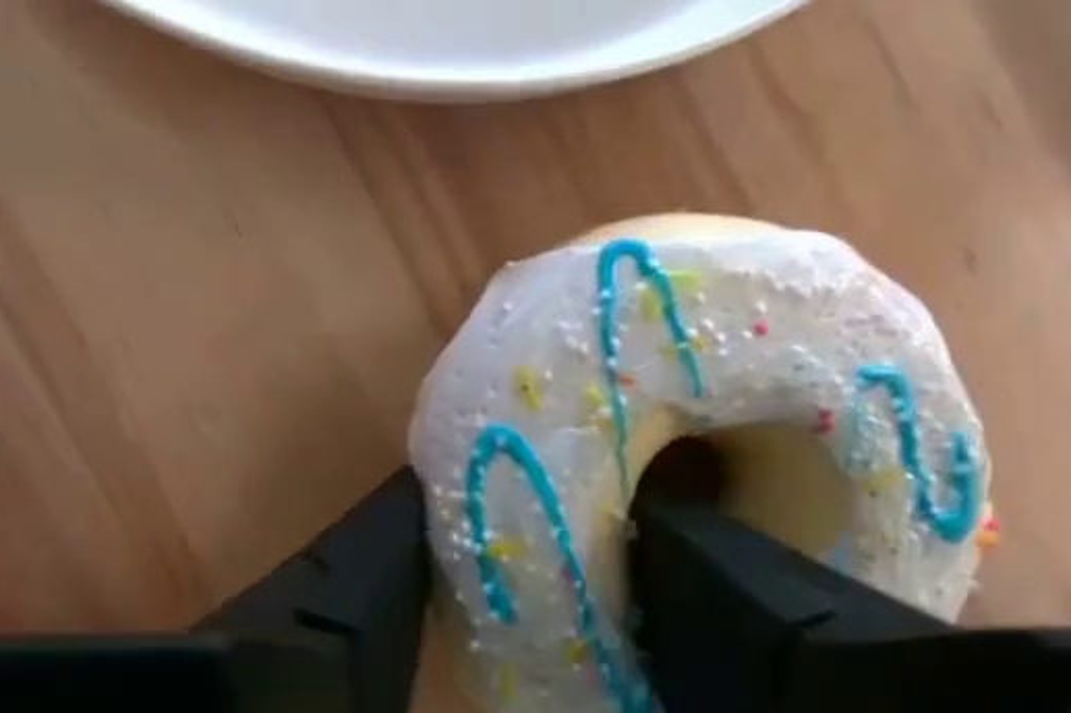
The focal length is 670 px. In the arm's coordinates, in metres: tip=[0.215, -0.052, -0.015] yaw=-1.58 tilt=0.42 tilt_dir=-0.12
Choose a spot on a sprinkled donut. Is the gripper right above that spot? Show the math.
Sprinkled donut: pixel (709, 324)
Spot straight below the gripper: (524, 491)
Offset right in the image ≈ 0.016 m
Offset up in the image ≈ 0.023 m
Image right, in the arm's axes = (cos(yaw), sin(yaw)) = (cos(-1.58), sin(-1.58)) = (-0.009, -1.000)
Image up, in the arm's axes = (-sin(yaw), cos(yaw)) = (1.000, -0.009)
Move = offset right × image right + offset up × image up = 0.016 × (-0.009, -1.000) + 0.023 × (1.000, -0.009) = (0.023, -0.016) m
Goal = tip + move = (0.215, -0.052) + (0.023, -0.016) = (0.238, -0.068) m
Length of the move = √(0.023² + (-0.016)²) = 0.028 m
Lined up (within 0.02 m)? 0.028 ≥ 0.02, so no
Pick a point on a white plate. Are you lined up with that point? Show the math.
White plate: pixel (446, 50)
Spot straight below the gripper: (524, 491)
Offset right in the image ≈ -0.015 m
Offset up in the image ≈ 0.065 m
Image right, in the arm's axes = (cos(yaw), sin(yaw)) = (cos(-1.58), sin(-1.58)) = (-0.009, -1.000)
Image up, in the arm's axes = (-sin(yaw), cos(yaw)) = (1.000, -0.009)
Move = offset right × image right + offset up × image up = -0.015 × (-0.009, -1.000) + 0.065 × (1.000, -0.009) = (0.065, 0.014) m
Goal = tip + move = (0.215, -0.052) + (0.065, 0.014) = (0.280, -0.038) m
Length of the move = √(0.065² + 0.014²) = 0.066 m
Lined up (within 0.02 m)? 0.066 ≥ 0.02, so no
